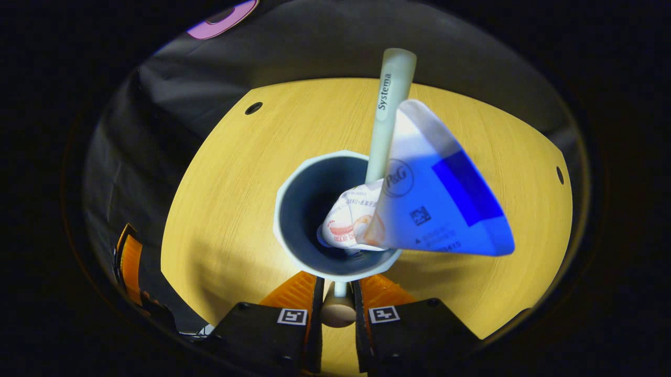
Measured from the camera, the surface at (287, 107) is 317 millimetres away.
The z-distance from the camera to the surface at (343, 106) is 280 millimetres.
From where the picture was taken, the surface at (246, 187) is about 251 millimetres away.
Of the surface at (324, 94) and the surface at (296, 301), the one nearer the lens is the surface at (296, 301).
